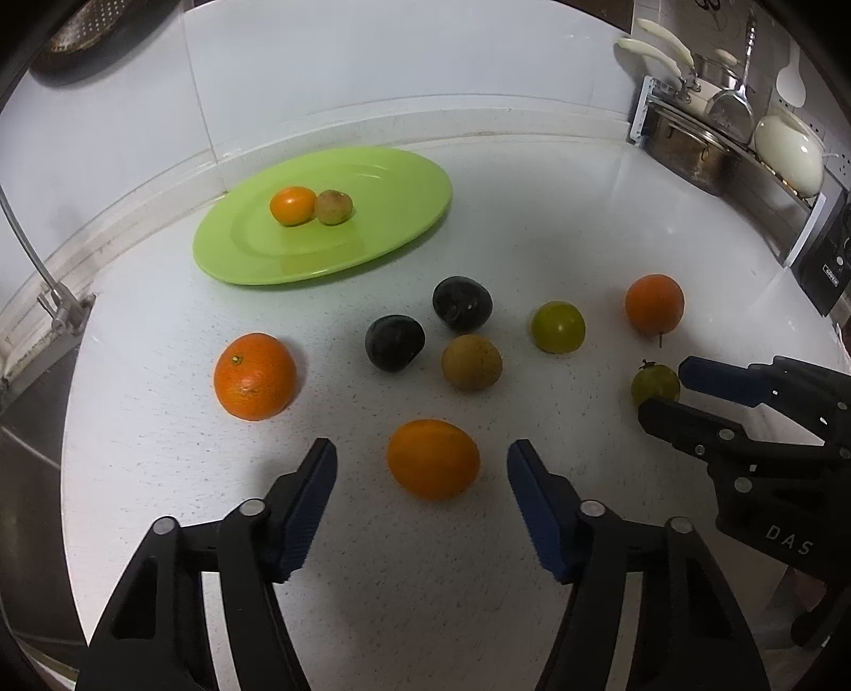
<question>Suppose a calibration error shifted a marker from the brownish fruit at [333, 208] to the brown fruit at [471, 363]. In which direction is the shift, right or left?</question>
<answer>right</answer>
<question>Suppose the picture is reflected across a vertical line. Would the brownish fruit at [333, 208] then sit to the right or left of the brown fruit at [471, 363]?</question>
<answer>right</answer>
<question>If the yellow-green fruit at [559, 327] were pushed sideways toward the image's middle, would it go right or left?</question>
<answer>left</answer>
<question>Moving sideways, through which edge could the yellow-green fruit at [559, 327] leave the frame only after the longer trip: left or right?</question>
<answer>left</answer>
